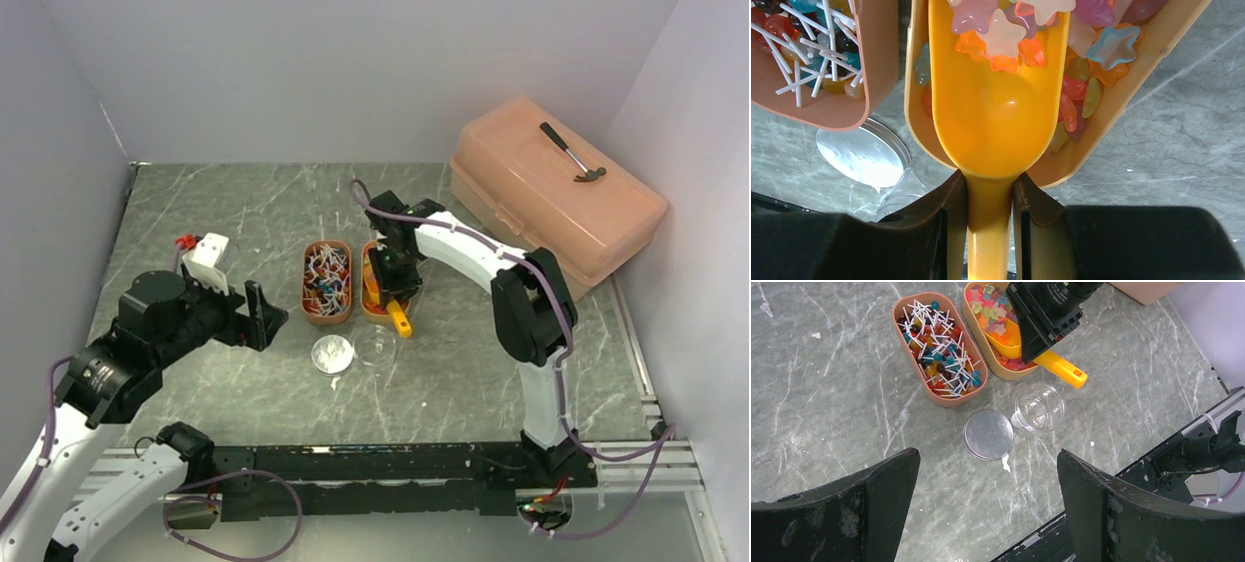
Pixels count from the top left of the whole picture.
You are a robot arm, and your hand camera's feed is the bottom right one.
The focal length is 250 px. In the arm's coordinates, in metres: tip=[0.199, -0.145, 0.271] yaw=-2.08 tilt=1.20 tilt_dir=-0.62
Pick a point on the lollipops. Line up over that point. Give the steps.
Lollipops: at (938, 340)
Spot straight below the gripper: (945, 481)
Gap right in the picture: about -0.032 m
Gap up in the picture: about 0.228 m
Picture right, in the arm's axes = (cos(yaw), sin(yaw)) = (cos(-2.08), sin(-2.08)) = (-0.487, -0.873)
Picture up, in the arm's axes = (-sin(yaw), cos(yaw)) = (0.873, -0.487)
Move = gap right * picture right + gap up * picture up = -0.032 * (-0.487, -0.873) + 0.228 * (0.873, -0.487) = (0.215, -0.083) m
Target = tip + move = (0.199, -0.145) + (0.215, -0.083) = (0.414, -0.228) m
Distance to move = sqrt(0.215^2 + (-0.083)^2) = 0.230 m
Already lined up (within 0.02 m)? 0.230 >= 0.02, so no
